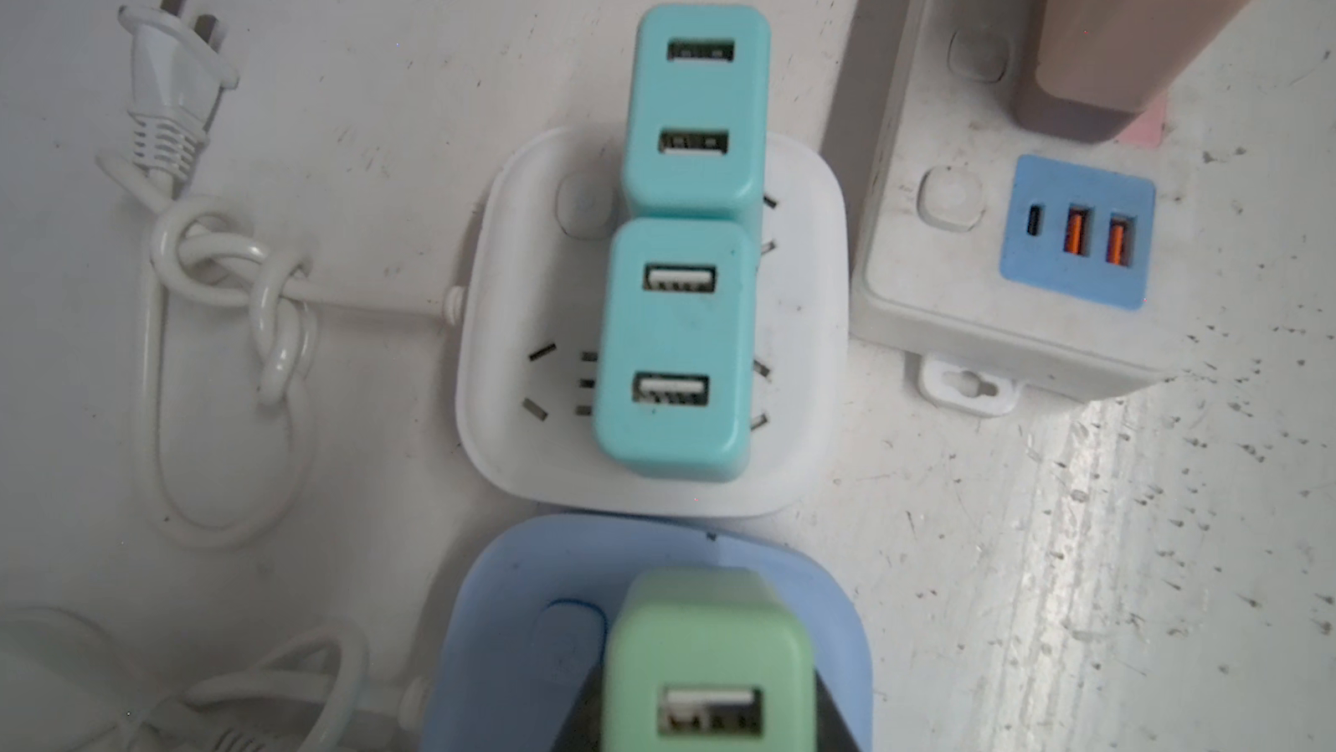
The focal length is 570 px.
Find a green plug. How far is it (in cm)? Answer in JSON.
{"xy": [707, 749], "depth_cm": 6.9}
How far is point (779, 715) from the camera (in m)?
0.070
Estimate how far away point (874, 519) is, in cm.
15.8
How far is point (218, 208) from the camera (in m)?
0.173
